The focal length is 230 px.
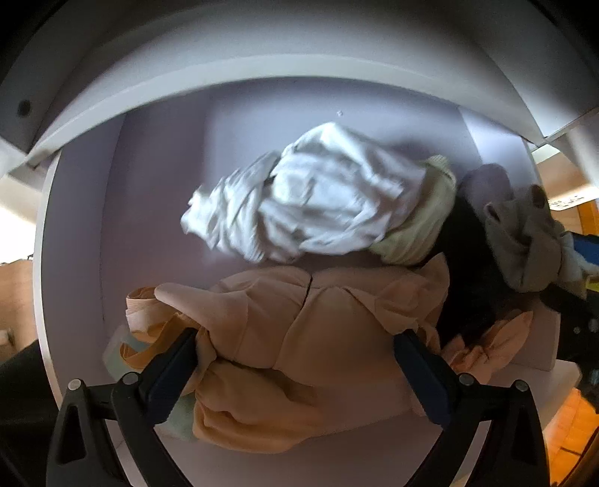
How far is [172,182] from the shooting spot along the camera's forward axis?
15.3cm

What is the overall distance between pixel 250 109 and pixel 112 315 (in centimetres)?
20.7

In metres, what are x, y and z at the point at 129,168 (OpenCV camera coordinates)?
(-0.150, -0.080, 0.154)

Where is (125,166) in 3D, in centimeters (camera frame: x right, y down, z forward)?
(-15.5, -8.3, 15.4)

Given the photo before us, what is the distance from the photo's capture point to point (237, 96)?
0.523 feet

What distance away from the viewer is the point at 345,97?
6.29 inches

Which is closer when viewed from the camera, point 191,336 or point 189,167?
point 191,336

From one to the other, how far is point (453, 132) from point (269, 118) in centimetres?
17.4

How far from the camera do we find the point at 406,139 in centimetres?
15.8

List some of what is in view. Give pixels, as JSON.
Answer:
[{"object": "crumpled white cloth", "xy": [318, 202]}, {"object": "peach garment", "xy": [318, 326]}]

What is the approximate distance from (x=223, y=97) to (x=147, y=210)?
117 mm

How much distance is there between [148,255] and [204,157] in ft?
0.283

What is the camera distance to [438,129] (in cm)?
16.0

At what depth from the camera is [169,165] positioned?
0.154 m

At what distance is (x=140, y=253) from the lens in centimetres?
14.8

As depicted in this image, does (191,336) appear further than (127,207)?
No

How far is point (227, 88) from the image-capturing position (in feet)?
0.526
